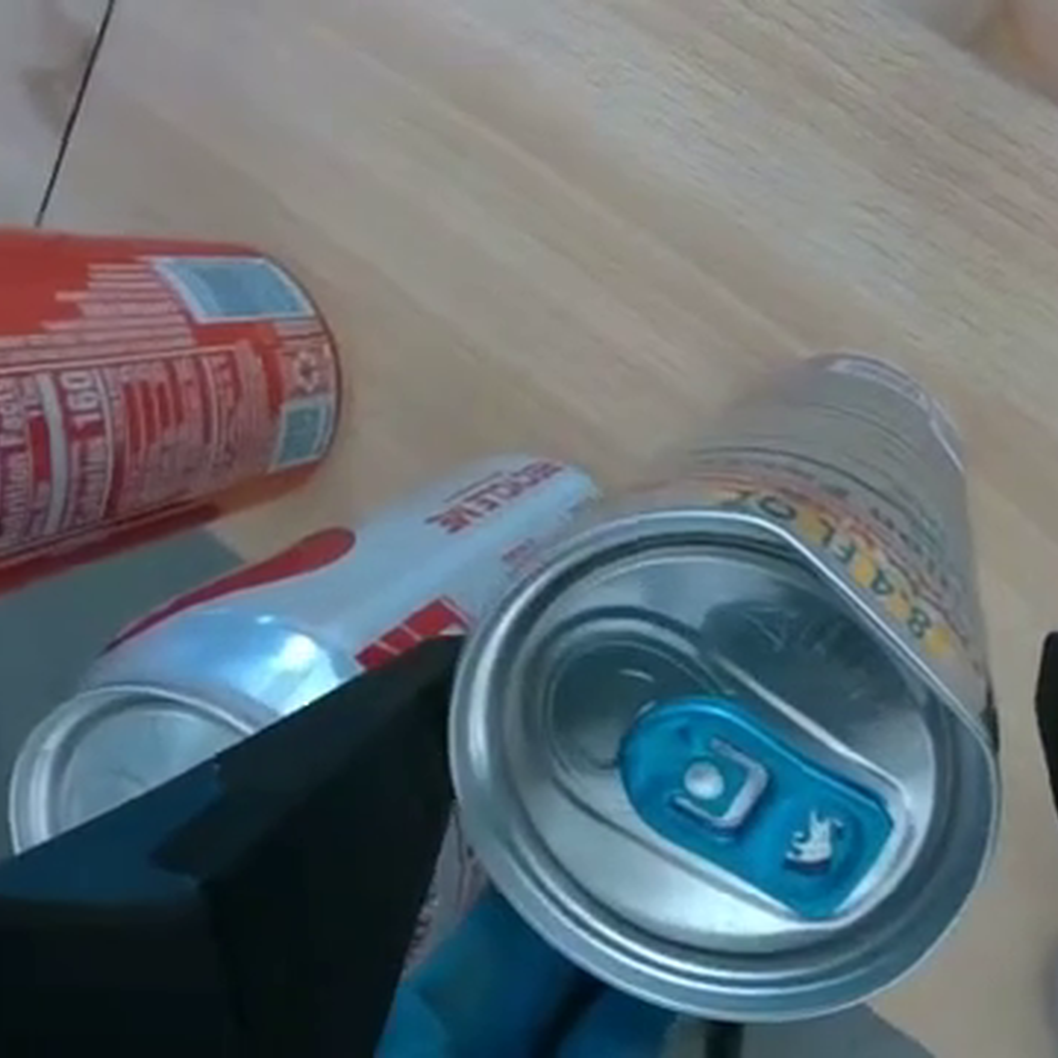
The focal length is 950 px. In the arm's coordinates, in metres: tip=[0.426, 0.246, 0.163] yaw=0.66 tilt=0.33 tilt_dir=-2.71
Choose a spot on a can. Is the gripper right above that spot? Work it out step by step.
Can: at (730, 750)
Going straight down, the gripper lands at: (764, 692)
Error right in the picture ≈ 0.000 m
Error up in the picture ≈ 0.000 m
Picture right, in the arm's axes = (cos(yaw), sin(yaw)) = (cos(0.66), sin(0.66)) = (0.790, 0.613)
Picture up, in the arm's axes = (-sin(yaw), cos(yaw)) = (-0.613, 0.790)
Move = error right × picture right + error up × picture up = 0.000 × (0.790, 0.613) + 0.000 × (-0.613, 0.790) = (0.000, 0.000) m
New position = tip + move = (0.426, 0.246) + (0.000, 0.000) = (0.426, 0.246) m
Distance to move = √(0.000² + 0.000²) = 0.000 m
Lined up (within 0.02 m)? 0.000 < 0.02, so yes
